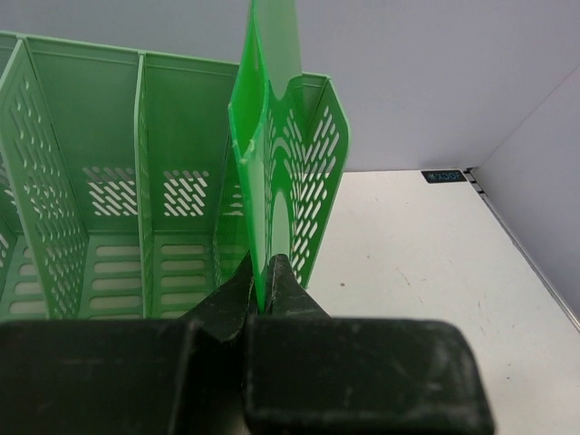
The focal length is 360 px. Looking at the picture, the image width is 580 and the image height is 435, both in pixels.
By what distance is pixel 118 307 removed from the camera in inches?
16.05

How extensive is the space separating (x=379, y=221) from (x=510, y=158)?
35.6 centimetres

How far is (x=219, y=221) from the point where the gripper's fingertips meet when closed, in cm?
30.6

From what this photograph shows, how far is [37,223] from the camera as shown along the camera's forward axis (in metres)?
0.300

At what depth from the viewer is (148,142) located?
33.8cm

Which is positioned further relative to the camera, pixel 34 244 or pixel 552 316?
pixel 552 316

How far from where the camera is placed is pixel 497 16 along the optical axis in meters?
0.481

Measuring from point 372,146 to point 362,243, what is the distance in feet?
0.595

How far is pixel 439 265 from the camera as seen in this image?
1.940 ft

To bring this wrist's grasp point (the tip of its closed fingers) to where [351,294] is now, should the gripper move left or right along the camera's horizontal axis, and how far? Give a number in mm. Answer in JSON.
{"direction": "right", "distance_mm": 104}

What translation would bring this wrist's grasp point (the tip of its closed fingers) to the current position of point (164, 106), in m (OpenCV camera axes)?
(-0.101, -0.119, 0.168)

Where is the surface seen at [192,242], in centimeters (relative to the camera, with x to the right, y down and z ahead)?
(-12.0, 2.8, 47.2)

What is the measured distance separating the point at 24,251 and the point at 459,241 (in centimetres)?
66.5

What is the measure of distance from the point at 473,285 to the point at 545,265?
21.9 centimetres

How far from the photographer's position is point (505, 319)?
56.0 cm

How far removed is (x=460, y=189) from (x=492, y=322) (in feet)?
0.941

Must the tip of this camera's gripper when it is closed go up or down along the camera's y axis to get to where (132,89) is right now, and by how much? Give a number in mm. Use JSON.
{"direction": "up", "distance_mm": 129}

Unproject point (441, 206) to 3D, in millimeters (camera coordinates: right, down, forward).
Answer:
(305, -28, 681)

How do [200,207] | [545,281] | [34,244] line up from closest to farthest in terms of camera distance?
1. [34,244]
2. [200,207]
3. [545,281]

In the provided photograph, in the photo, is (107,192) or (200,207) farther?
(200,207)

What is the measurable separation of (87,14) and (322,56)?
0.265 meters

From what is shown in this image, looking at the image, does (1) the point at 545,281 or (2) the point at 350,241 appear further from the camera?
(1) the point at 545,281

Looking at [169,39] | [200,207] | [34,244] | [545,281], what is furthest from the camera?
[545,281]

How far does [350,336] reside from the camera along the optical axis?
1.32 inches

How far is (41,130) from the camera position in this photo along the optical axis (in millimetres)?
296

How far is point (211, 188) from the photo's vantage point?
408 mm

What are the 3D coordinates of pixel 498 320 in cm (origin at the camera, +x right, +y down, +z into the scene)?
(34.0, 15.7, 55.6)
